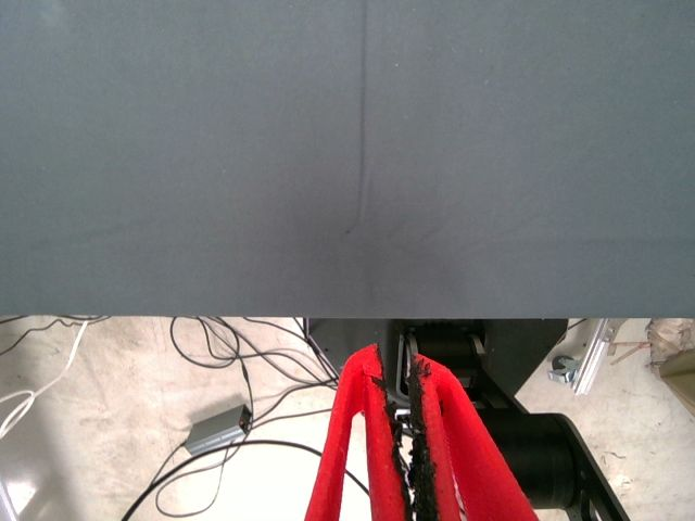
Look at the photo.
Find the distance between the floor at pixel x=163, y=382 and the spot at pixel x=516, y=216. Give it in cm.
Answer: 146.4
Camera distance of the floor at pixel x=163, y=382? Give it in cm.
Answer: 145.2
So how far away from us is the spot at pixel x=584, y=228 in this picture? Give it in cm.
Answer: 28.7
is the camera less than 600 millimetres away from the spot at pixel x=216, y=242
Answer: Yep
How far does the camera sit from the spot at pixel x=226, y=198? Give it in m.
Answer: 0.269
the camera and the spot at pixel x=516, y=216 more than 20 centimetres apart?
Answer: Yep
